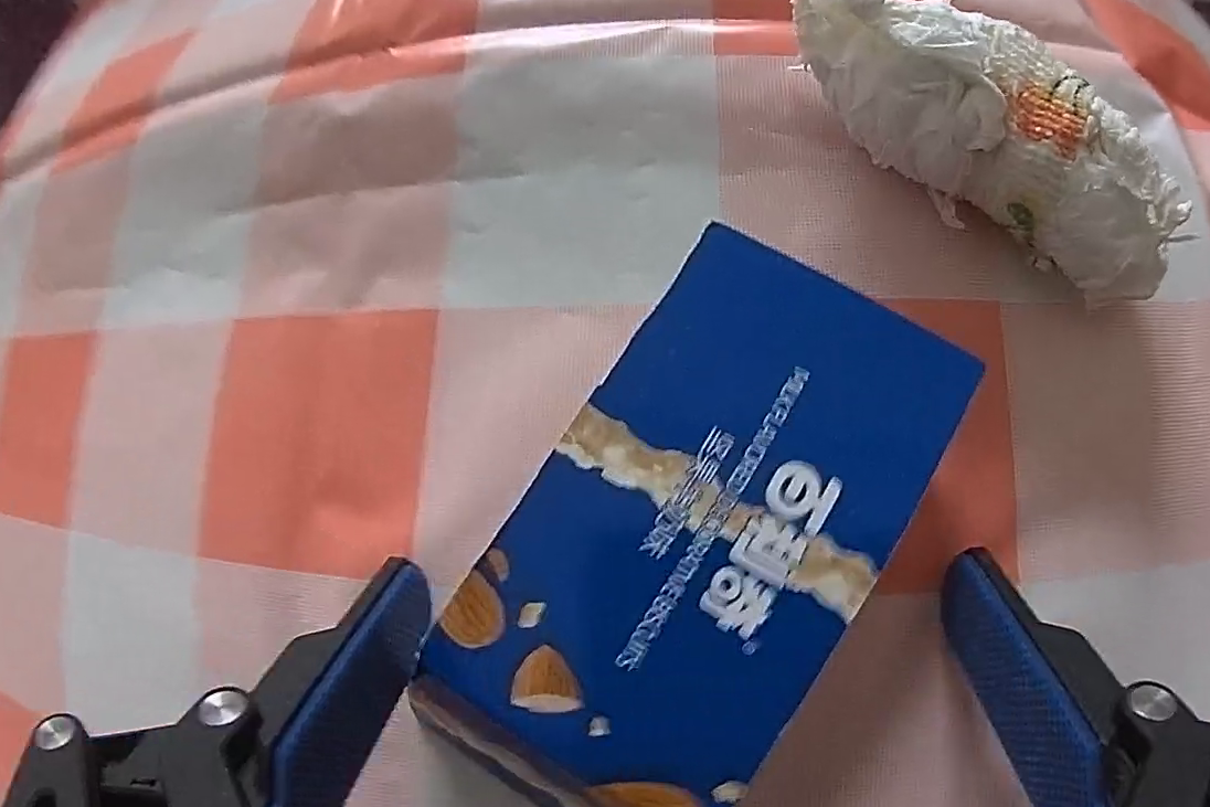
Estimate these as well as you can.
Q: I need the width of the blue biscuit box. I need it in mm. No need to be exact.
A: around 52mm
